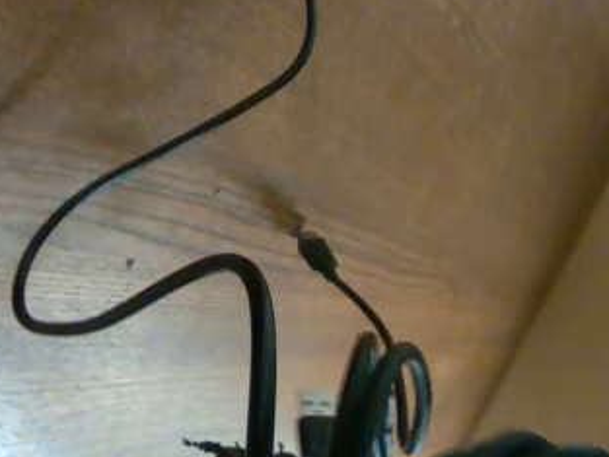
depth at the point at x=148, y=351 (centimetres): 29.1
distance from camera to the point at x=590, y=14 (centimetres): 57.0
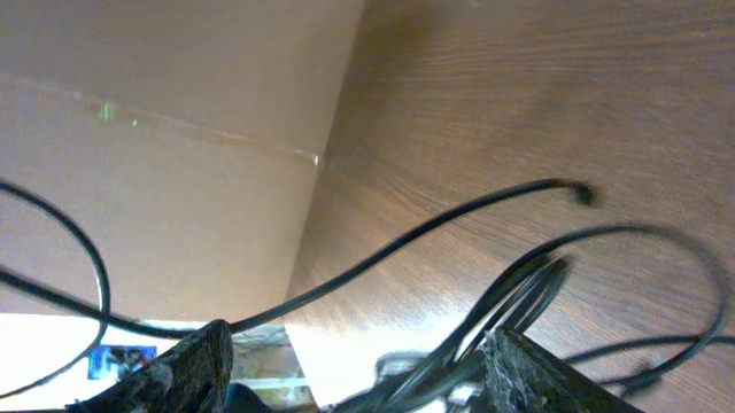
depth at the point at x=389, y=171 (centimetres): 55.2
distance from camera to the point at x=558, y=57 (centimetres): 33.0
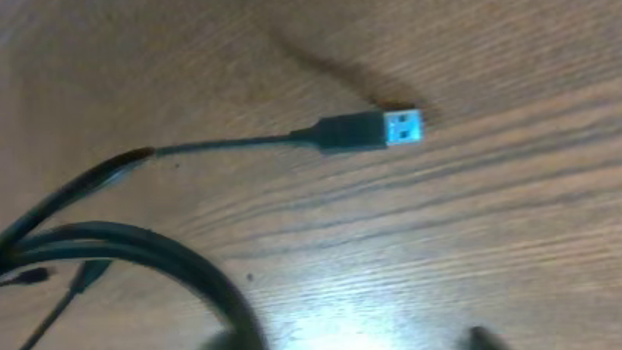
depth at the point at x=347, y=208 (centimetres): 21.0
distance from camera to the point at x=483, y=153 (centimetres): 16.8
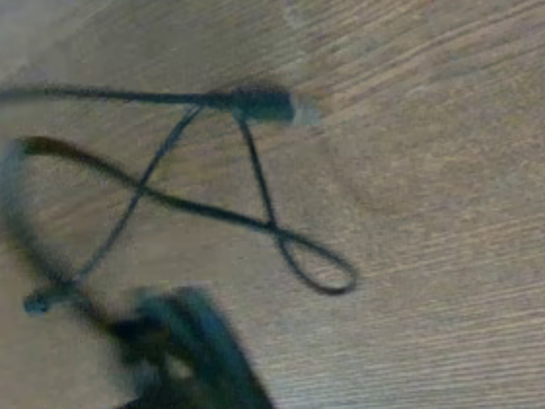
depth at the point at x=497, y=12 (centimetres): 24.2
distance from camera to the point at x=76, y=26 (centimetres): 35.8
